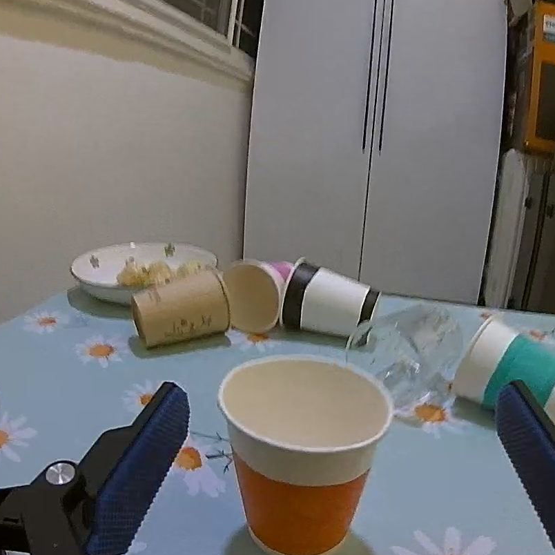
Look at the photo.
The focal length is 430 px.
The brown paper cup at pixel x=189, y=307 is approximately 57 mm in width.
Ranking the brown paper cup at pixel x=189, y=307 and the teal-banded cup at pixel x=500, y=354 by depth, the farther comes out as the brown paper cup.
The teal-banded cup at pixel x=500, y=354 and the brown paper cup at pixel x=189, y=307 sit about 276 mm from each other.
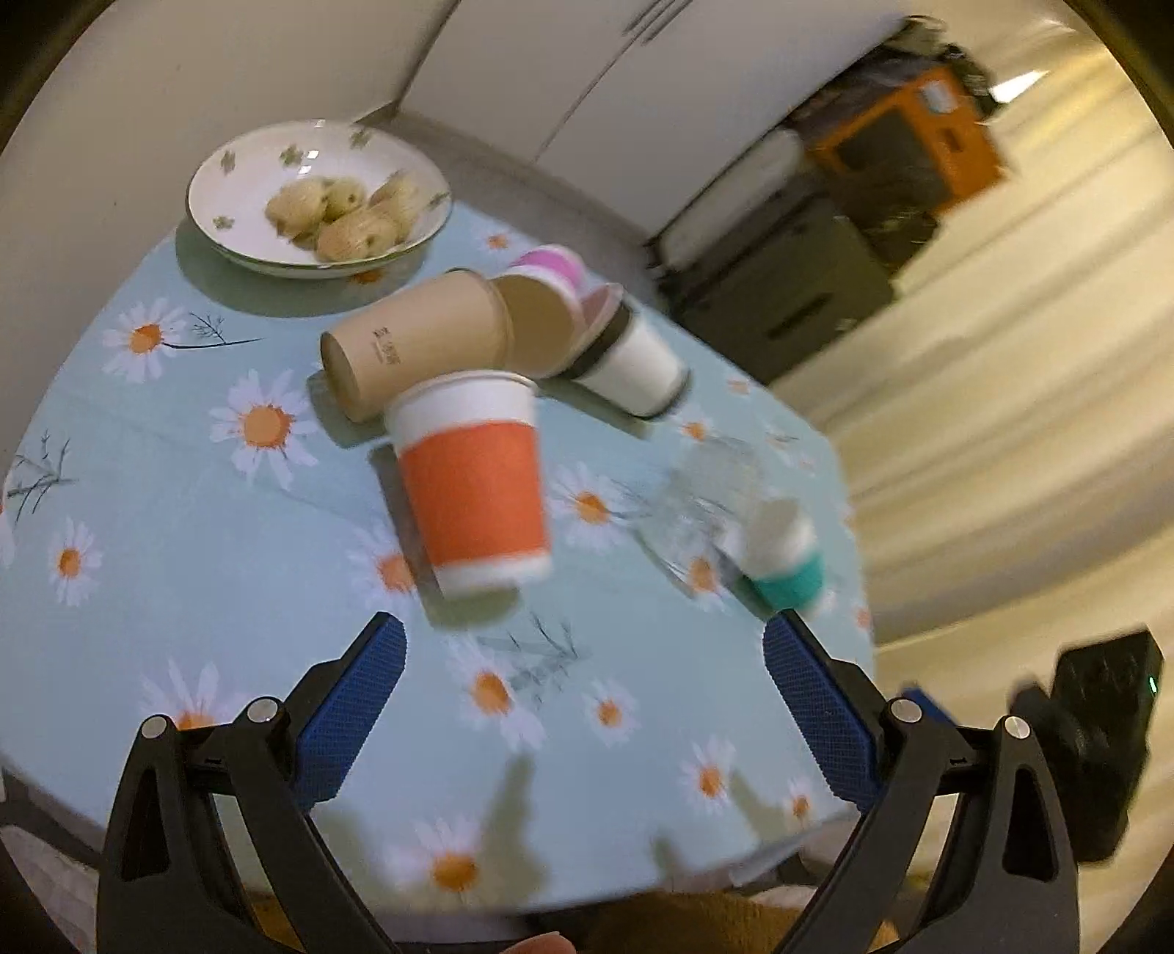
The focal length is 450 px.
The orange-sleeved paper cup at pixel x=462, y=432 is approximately 61 mm in width.
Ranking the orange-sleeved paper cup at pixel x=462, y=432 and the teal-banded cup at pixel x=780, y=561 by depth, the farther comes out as the teal-banded cup.
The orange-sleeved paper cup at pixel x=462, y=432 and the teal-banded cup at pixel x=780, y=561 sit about 244 mm from each other.
